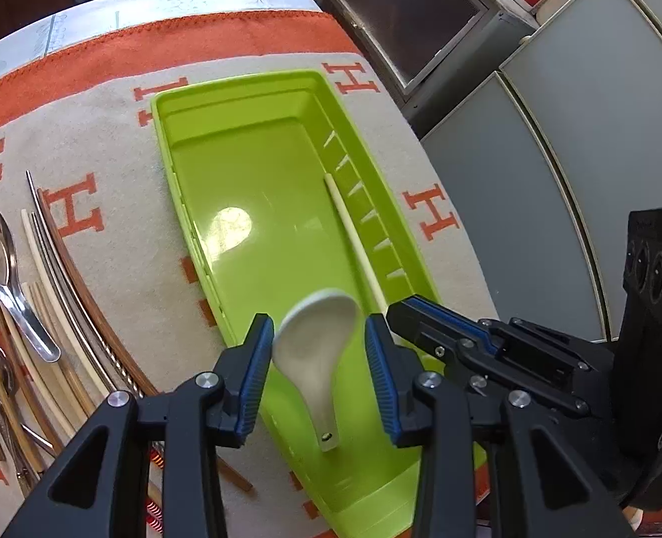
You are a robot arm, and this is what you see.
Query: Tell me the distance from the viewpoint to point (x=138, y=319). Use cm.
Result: 15.3 cm
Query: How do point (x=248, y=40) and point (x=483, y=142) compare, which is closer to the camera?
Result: Point (x=248, y=40)
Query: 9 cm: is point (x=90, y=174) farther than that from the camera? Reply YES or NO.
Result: YES
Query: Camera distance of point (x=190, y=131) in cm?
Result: 17.4 cm
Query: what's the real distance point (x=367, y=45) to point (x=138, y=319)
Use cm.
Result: 80.3 cm
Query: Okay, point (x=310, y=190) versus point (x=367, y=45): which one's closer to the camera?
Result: Point (x=310, y=190)
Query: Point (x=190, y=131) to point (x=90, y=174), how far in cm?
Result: 7.9 cm
